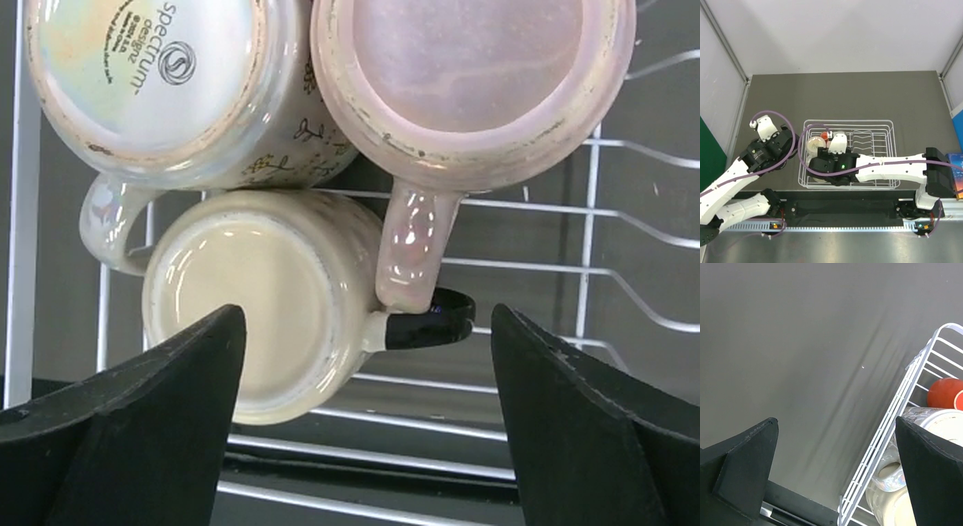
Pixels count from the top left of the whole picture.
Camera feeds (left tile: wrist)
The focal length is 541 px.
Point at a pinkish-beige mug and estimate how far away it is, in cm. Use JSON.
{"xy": [471, 42], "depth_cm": 13.9}
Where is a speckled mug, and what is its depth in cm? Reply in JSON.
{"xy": [161, 42], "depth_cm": 15.2}
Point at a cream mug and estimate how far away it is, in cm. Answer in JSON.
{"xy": [264, 307], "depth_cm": 18.5}
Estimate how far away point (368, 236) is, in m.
0.213
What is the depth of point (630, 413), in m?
0.078
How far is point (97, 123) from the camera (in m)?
0.155
